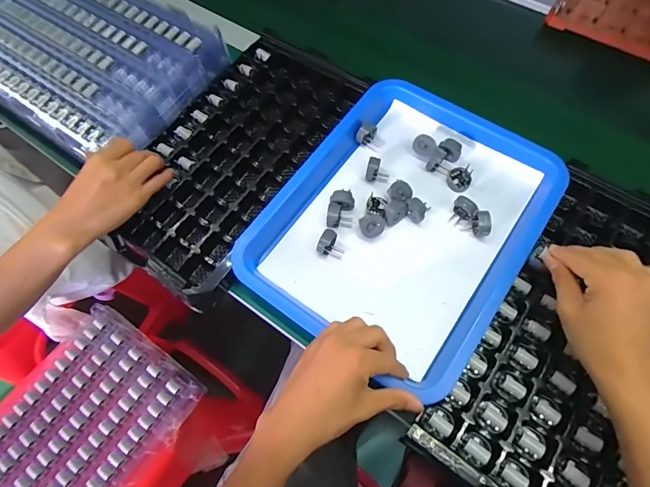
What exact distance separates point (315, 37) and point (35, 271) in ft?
4.374

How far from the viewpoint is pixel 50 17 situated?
561 millimetres

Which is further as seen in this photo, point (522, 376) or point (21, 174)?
point (21, 174)

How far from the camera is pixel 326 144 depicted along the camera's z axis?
0.480 m

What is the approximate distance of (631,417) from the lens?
11.49 inches

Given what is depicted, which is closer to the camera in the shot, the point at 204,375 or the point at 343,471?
the point at 343,471

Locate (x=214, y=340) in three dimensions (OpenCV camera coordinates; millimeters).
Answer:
(-268, 234, 957)

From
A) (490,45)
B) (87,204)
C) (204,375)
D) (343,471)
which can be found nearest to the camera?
(87,204)

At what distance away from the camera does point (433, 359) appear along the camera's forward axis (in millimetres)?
403

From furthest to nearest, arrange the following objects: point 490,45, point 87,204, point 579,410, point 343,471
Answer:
point 490,45 → point 343,471 → point 87,204 → point 579,410

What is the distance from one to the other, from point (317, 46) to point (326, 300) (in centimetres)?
127.3

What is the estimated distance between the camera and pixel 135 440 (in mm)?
577

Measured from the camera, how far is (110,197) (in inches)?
15.87

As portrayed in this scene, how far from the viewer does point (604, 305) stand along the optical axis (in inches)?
12.67

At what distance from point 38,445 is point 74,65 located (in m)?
0.538

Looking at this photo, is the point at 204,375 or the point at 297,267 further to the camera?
the point at 204,375

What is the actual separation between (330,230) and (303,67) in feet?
0.822

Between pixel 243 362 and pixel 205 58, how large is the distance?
642 millimetres

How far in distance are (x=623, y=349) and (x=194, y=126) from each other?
512 millimetres

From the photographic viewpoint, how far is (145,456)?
0.575 m

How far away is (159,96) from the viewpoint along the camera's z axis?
486 mm

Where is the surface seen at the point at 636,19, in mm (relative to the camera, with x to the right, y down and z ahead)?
(459, -330, 584)

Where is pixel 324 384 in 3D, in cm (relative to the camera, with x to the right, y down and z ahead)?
(-0.1, 11.4, 31.9)
